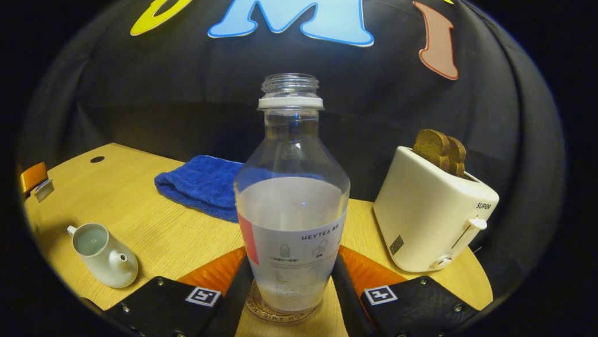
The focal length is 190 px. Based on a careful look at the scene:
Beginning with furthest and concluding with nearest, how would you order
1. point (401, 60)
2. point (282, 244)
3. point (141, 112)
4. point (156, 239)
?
point (141, 112) > point (401, 60) > point (156, 239) > point (282, 244)

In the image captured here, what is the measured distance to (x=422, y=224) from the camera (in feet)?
0.57

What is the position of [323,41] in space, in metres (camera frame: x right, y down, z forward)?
(0.052, -0.282, 0.273)

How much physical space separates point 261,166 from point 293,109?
0.03 metres

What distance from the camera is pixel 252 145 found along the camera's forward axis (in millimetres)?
370

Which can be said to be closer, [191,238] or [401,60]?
[191,238]

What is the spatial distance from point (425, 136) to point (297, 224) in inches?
10.91

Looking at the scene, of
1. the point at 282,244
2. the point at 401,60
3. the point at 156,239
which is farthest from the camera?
the point at 401,60

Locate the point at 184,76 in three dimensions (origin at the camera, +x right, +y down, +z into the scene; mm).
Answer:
(-255, -238, 300)

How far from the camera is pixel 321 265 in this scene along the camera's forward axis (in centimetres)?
8.6

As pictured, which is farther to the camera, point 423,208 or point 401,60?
point 401,60

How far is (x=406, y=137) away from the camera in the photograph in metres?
0.34

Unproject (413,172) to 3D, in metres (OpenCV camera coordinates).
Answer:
(0.167, 0.007, 0.227)

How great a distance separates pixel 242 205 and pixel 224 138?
1.080ft

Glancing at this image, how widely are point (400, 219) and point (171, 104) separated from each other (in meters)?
0.53

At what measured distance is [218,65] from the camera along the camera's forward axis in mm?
292

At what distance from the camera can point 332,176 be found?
81 mm

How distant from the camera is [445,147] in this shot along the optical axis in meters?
0.19

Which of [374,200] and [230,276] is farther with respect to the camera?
[374,200]

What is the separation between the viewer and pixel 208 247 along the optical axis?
0.637 ft

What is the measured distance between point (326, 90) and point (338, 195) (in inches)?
11.86

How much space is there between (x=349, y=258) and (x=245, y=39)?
1.400 ft

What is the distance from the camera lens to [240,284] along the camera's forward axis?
8.3 cm
